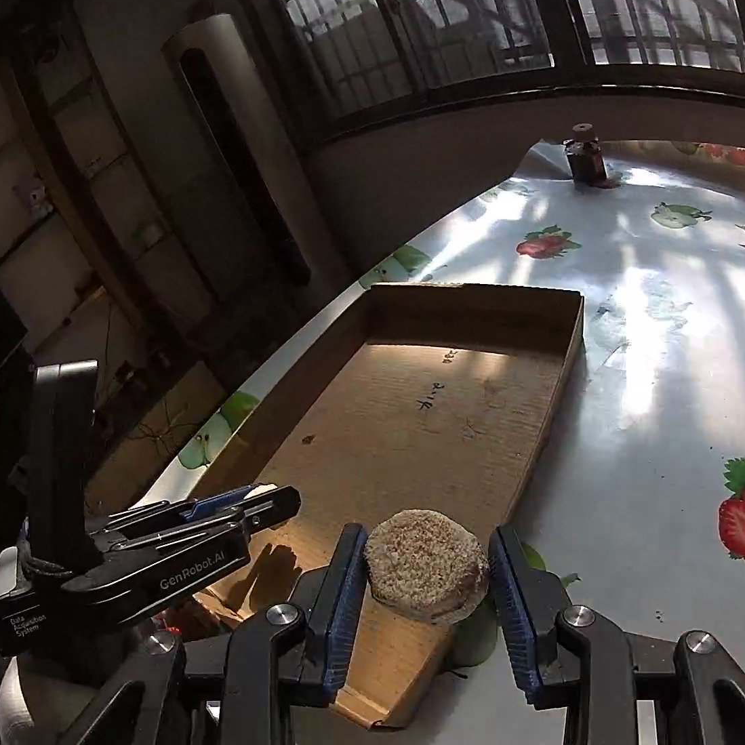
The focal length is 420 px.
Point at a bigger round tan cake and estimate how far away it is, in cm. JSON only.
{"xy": [426, 574], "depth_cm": 10.7}
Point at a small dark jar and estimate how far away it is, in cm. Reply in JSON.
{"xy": [588, 159], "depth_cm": 50.9}
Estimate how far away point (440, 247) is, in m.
0.470
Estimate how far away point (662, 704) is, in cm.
6.1
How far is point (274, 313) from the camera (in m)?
1.495
